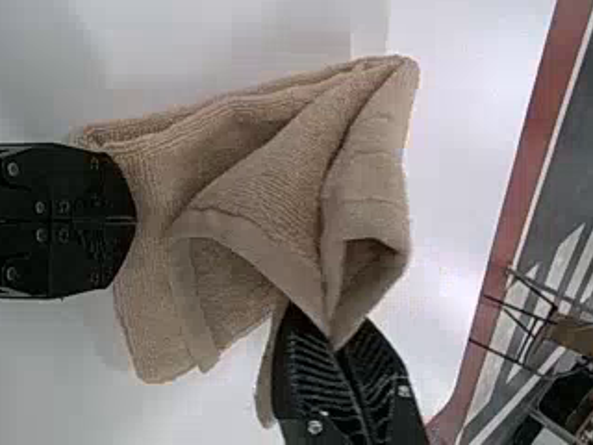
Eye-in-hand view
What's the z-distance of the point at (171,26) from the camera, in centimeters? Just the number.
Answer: 18.9
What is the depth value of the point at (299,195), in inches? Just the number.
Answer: 7.1
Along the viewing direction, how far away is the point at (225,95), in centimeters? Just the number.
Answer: 21.7
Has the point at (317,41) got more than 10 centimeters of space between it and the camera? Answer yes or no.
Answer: Yes
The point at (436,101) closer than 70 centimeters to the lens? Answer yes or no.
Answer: Yes
